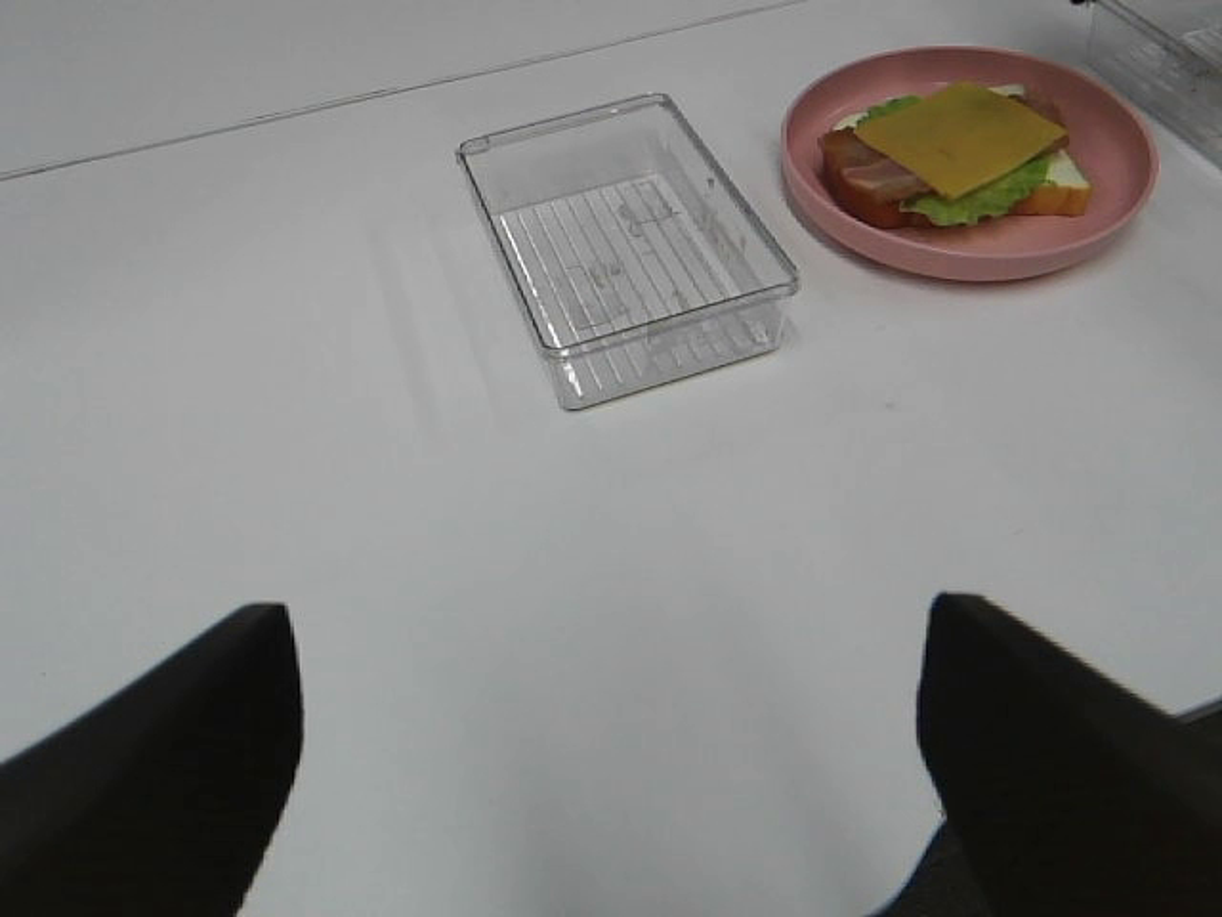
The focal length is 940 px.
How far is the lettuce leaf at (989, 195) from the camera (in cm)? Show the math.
Actual size ≈ 7.1 cm
Edge pixels: (926, 216), (1044, 178)
Apparent size = √((1044 − 926)² + (216 − 178)²) = 124 px
Depth = focal length × actual size ÷ apparent size = 940 × 7.1 ÷ 124 = 53.8 cm
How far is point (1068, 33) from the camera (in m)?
0.68
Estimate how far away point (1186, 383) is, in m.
0.47
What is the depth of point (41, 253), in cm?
58.5
